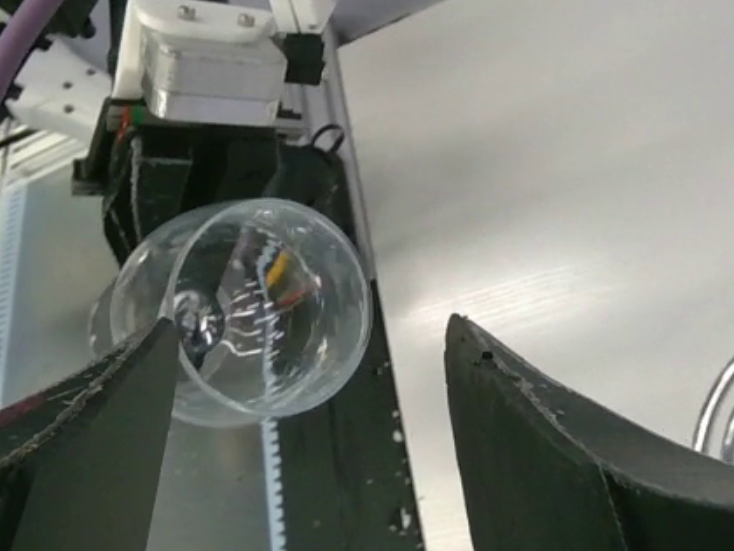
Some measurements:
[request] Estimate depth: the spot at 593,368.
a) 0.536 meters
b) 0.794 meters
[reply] a
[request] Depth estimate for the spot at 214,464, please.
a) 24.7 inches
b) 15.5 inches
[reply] a
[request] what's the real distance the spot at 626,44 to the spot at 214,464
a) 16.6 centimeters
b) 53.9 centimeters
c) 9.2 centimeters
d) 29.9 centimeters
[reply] b
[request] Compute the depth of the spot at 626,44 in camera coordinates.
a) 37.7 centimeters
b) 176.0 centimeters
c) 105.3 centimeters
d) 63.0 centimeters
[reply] d
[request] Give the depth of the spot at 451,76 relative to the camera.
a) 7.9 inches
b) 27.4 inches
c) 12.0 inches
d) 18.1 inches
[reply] b
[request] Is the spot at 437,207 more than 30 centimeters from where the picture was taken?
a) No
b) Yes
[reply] b
